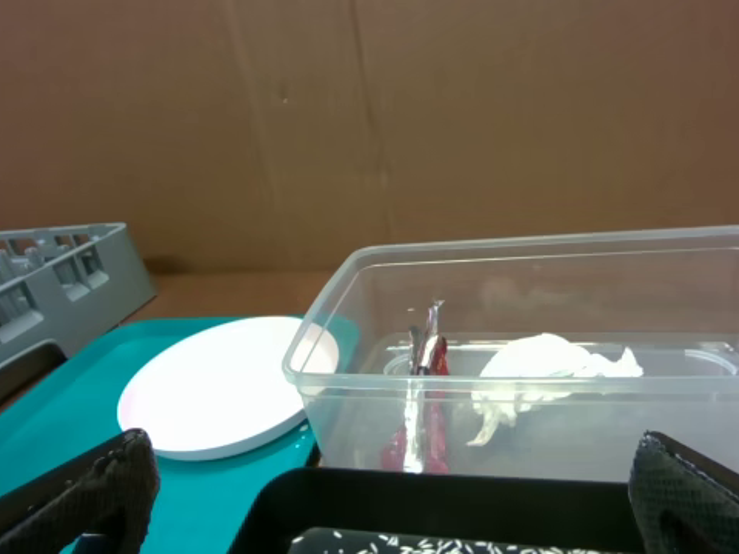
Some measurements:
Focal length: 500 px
**Question:** From the camera's point of view, is the point at 628,363 or the point at 661,182 farther away? Answer in JSON.
**Answer:** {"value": "point at 661,182"}

**Question:** What's the camera depth reading for the point at 188,413 (mm)? Answer in JSON.
**Answer:** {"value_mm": 416}

**Question:** What's farther from the viewpoint: the point at 99,165 or the point at 685,523? Answer in JSON.
**Answer:** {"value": "point at 99,165"}

**Question:** Check whether the distance from the camera to the point at 356,510 is below 560 mm. Answer in JSON.
**Answer:** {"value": true}

**Question:** Depth to the point at 413,340, please. In mm, please. Answer in JSON.
**Answer:** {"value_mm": 381}

